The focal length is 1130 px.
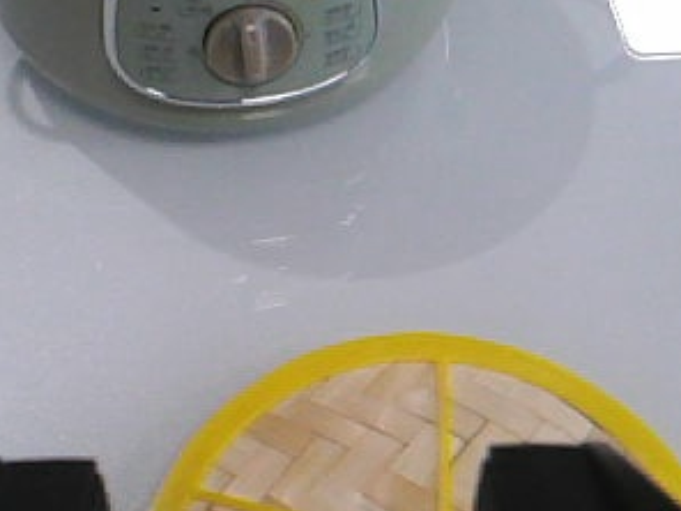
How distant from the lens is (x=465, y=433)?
1.455 feet

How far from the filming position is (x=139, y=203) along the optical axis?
1.758 feet

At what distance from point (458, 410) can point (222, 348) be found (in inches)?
4.26

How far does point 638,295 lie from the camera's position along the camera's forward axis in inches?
20.49

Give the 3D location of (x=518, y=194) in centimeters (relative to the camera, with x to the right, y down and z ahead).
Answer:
(8.5, -2.9, 55.1)

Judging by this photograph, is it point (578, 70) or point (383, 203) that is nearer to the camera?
point (383, 203)

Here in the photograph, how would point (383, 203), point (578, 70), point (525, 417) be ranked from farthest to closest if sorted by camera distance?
point (578, 70) > point (383, 203) > point (525, 417)

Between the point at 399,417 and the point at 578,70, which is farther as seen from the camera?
the point at 578,70

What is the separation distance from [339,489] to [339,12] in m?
0.198

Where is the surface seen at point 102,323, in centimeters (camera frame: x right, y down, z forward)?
(-10.6, 3.0, 49.7)

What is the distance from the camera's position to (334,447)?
17.17 inches

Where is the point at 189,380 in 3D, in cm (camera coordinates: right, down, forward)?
(-6.5, 5.4, 48.3)

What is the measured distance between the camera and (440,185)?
1.810 feet

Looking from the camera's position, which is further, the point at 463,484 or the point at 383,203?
the point at 383,203

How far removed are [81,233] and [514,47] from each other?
0.251 m

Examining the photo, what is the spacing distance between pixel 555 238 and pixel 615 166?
56 mm

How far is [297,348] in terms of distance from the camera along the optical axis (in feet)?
1.624

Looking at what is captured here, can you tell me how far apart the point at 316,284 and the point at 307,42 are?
109 millimetres

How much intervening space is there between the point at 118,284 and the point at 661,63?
1.008ft

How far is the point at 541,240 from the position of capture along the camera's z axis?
0.536 meters

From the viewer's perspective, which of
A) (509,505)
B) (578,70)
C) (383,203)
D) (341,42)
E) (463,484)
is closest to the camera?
(509,505)

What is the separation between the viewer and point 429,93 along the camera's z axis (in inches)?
23.10

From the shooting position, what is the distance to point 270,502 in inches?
16.61
